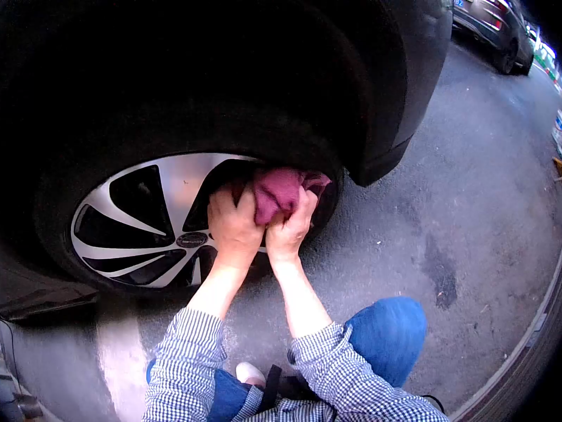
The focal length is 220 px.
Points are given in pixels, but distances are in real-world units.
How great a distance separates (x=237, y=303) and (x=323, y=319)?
45.4cm

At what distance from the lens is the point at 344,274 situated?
2.235ft

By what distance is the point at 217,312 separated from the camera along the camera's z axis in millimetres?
284

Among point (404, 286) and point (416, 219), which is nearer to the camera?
point (404, 286)

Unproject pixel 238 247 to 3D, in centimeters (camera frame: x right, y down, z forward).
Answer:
(-6.0, 5.2, 30.3)

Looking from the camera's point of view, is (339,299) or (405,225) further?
(405,225)

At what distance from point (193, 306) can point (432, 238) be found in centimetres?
80.4

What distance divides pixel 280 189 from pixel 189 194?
12.8 centimetres

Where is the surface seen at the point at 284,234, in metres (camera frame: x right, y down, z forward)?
(0.006, 0.034, 0.319)

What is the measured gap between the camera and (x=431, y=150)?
0.84 m

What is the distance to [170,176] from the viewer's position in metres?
0.24

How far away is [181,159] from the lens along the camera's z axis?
0.768 feet

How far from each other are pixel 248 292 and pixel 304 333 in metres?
0.43

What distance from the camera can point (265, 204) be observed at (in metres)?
0.28

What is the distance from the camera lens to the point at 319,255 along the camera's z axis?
28.64 inches

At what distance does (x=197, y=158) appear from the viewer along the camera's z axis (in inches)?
9.60

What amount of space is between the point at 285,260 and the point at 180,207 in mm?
182

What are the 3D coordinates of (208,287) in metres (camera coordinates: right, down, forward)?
(-0.109, 0.118, 0.305)

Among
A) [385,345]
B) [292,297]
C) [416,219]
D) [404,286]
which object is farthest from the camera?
[416,219]

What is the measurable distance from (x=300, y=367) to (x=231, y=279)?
0.18 meters

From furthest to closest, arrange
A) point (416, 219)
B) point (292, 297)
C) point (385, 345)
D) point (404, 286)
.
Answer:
point (416, 219)
point (404, 286)
point (292, 297)
point (385, 345)

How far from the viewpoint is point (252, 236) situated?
0.30m
